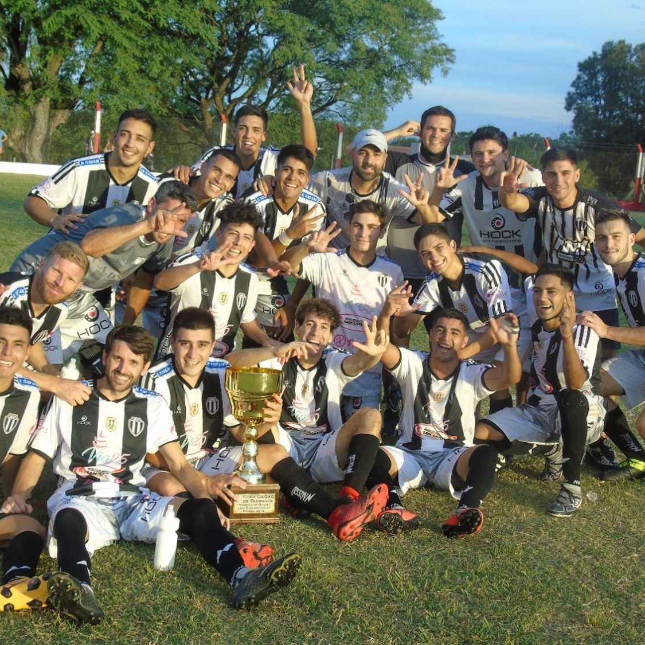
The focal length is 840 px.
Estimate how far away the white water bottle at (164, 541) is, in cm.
337.5
